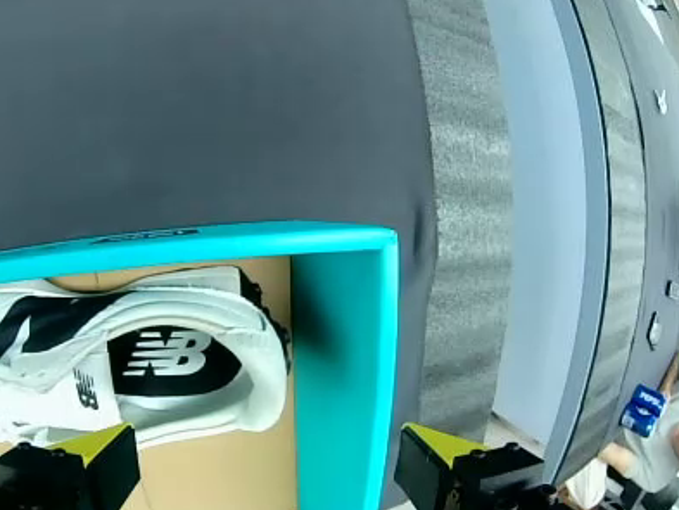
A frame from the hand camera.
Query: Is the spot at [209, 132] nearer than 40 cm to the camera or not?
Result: yes
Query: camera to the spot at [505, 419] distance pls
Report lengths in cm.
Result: about 75.4 cm
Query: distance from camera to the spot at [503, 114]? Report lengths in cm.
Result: about 36.9 cm
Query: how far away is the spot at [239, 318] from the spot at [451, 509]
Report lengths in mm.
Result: about 123 mm
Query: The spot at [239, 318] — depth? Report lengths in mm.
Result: about 162 mm
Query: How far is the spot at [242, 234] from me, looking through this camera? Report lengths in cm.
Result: about 13.3 cm
